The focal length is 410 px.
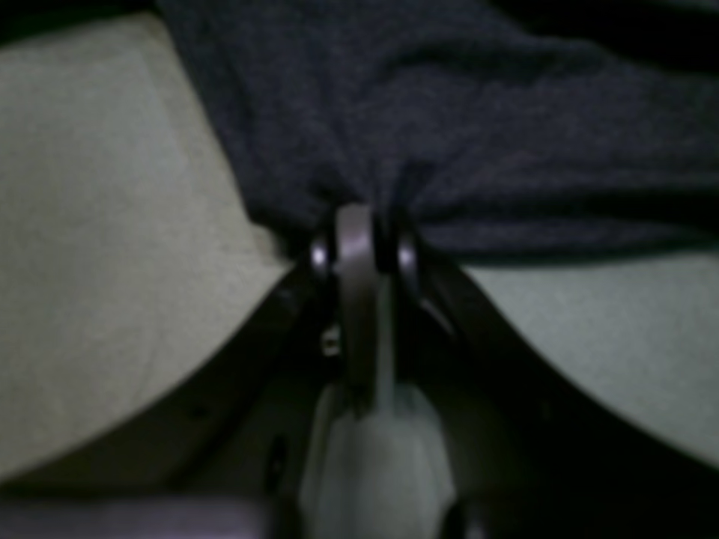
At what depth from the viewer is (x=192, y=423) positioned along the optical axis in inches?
2.20

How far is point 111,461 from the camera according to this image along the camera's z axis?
5.0cm

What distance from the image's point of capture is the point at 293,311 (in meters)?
0.080

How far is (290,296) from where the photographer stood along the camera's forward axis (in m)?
0.085

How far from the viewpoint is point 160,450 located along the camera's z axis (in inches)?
2.03

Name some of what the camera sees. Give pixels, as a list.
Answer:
- t-shirt (497, 113)

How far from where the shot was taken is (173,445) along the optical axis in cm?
5.2

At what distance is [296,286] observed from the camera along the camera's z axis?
0.288ft
